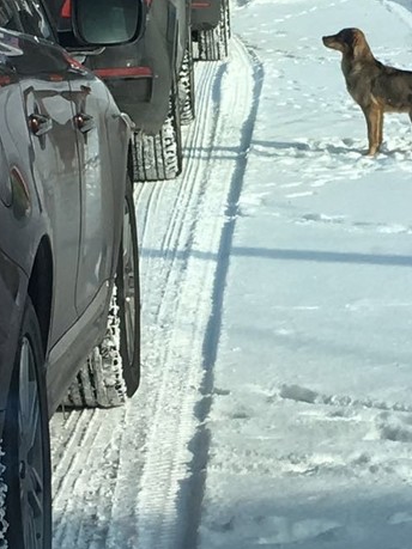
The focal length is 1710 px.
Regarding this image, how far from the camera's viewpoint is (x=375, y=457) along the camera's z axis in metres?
4.80

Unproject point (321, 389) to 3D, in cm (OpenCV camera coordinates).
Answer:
(37, 37, 549)

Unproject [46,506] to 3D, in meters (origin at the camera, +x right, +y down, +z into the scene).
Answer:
(-0.33, 0.48, 3.58)

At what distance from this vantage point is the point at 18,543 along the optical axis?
3.25 metres

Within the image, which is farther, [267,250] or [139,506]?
[267,250]

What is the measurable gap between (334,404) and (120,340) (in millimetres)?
694

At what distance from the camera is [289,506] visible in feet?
14.6

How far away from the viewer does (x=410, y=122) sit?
36.0ft

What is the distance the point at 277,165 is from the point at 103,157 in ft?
16.7

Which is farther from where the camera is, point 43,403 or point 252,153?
point 252,153

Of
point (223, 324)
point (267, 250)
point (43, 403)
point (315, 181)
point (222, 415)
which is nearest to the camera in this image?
point (43, 403)

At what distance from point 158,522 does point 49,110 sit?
1.12 metres

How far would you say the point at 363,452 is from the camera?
4848 mm

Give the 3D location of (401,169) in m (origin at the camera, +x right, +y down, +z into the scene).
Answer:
(1.10, -0.59, 9.60)

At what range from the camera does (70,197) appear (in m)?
4.03

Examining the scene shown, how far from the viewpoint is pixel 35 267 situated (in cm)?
354

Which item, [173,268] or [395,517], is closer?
[395,517]

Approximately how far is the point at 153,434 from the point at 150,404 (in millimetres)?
330

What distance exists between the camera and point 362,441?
495cm

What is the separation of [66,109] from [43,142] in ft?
1.45

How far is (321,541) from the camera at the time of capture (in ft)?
13.8

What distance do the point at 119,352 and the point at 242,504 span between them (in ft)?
2.99

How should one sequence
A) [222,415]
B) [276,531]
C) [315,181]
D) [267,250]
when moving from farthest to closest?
1. [315,181]
2. [267,250]
3. [222,415]
4. [276,531]
